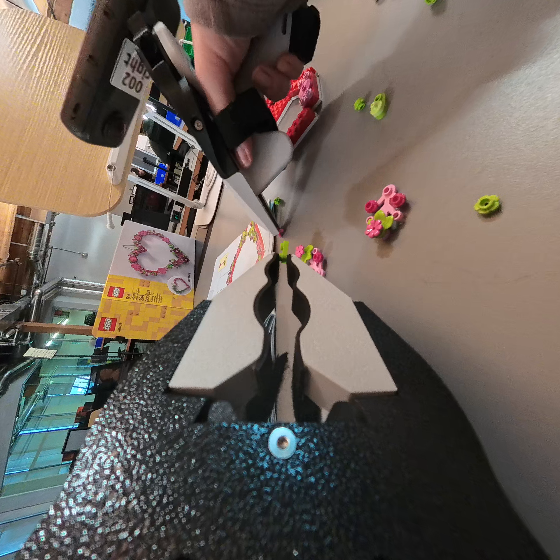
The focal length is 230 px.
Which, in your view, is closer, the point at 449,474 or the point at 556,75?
the point at 449,474

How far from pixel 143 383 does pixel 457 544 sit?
0.239 feet

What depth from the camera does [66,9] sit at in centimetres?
444.1

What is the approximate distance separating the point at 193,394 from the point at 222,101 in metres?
0.175

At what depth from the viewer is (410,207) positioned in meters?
0.123

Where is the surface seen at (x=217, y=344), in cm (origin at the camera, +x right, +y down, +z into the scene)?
(-2.0, 2.1, 7.7)

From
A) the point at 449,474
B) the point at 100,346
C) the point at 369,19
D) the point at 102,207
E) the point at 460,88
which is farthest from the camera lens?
the point at 100,346

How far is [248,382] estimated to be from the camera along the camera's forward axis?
0.228ft

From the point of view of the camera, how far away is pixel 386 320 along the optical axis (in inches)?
4.81

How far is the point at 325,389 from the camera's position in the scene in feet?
0.221

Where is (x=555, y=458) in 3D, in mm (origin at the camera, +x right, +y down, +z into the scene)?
(82, 53, 70)

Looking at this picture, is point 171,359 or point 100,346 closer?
point 171,359

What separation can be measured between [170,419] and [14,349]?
24.680ft

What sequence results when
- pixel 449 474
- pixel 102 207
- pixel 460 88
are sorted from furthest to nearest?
1. pixel 102 207
2. pixel 460 88
3. pixel 449 474

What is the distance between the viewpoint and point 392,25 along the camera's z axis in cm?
15.9

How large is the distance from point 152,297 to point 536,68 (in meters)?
0.463

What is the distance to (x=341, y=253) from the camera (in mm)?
157

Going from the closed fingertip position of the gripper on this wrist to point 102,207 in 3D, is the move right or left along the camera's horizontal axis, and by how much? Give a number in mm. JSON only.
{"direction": "left", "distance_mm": 278}

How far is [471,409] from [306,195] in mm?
176

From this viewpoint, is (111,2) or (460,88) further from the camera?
(111,2)

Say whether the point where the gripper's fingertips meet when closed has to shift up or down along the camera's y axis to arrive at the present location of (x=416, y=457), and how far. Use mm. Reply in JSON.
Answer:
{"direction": "down", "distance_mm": 51}

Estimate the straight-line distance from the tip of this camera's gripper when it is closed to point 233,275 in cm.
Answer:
15.4

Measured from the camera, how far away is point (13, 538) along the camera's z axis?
14.754 feet

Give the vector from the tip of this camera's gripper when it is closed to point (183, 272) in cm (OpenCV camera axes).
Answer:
(-19.4, 0.0, 32.0)

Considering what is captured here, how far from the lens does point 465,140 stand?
0.352 ft

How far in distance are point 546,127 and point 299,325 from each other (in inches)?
6.05

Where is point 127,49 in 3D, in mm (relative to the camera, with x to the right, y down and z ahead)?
(-103, -156, 160)
